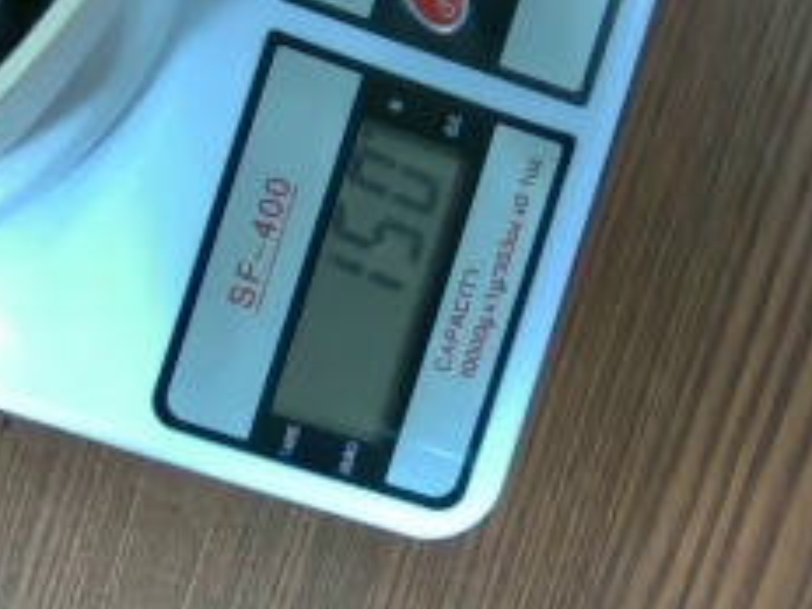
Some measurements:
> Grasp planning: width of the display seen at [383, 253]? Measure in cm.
2.0 cm
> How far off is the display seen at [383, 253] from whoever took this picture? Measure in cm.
19.1 cm
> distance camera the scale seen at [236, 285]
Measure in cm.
18.8 cm
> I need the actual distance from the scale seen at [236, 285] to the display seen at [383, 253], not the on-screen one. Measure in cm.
2.5 cm
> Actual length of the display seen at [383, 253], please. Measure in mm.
51 mm
